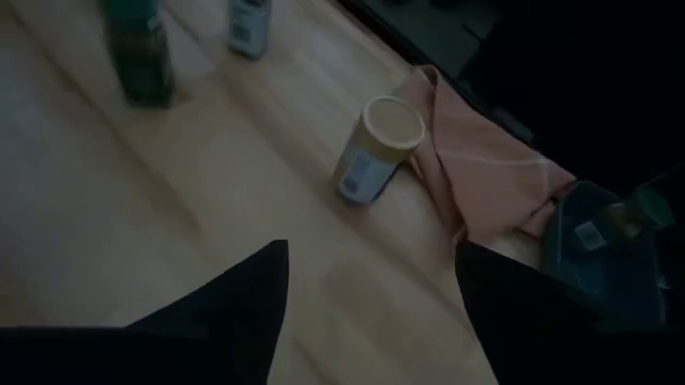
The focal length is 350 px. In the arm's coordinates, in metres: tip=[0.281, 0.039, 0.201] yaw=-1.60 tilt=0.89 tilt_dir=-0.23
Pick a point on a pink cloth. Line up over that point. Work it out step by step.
Pink cloth: pixel (493, 182)
Spot straight below the gripper: (295, 337)
Gap right in the picture ≈ 0.230 m
Gap up in the picture ≈ 0.186 m
Picture right, in the arm's axes = (cos(yaw), sin(yaw)) = (cos(-1.60), sin(-1.60)) = (-0.029, -1.000)
Picture up, in the arm's axes = (-sin(yaw), cos(yaw)) = (1.000, -0.029)
Move = gap right × picture right + gap up × picture up = 0.230 × (-0.029, -1.000) + 0.186 × (1.000, -0.029) = (0.179, -0.235) m
Target = tip + move = (0.281, 0.039) + (0.179, -0.235) = (0.460, -0.196) m
Distance to move = √(0.179² + (-0.235)²) = 0.295 m
Lined up before the move (within 0.02 m)? 0.295 ≥ 0.02, so no
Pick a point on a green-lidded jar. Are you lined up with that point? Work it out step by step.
Green-lidded jar: pixel (134, 28)
Spot straight below the gripper: (295, 337)
Gap right in the picture ≈ -0.165 m
Gap up in the picture ≈ 0.222 m
Picture right, in the arm's axes = (cos(yaw), sin(yaw)) = (cos(-1.60), sin(-1.60)) = (-0.029, -1.000)
Picture up, in the arm's axes = (-sin(yaw), cos(yaw)) = (1.000, -0.029)
Move = gap right × picture right + gap up × picture up = -0.165 × (-0.029, -1.000) + 0.222 × (1.000, -0.029) = (0.227, 0.159) m
Target = tip + move = (0.281, 0.039) + (0.227, 0.159) = (0.508, 0.198) m
Distance to move = √(0.227² + 0.159²) = 0.277 m
Lined up (within 0.02 m)? 0.277 ≥ 0.02, so no
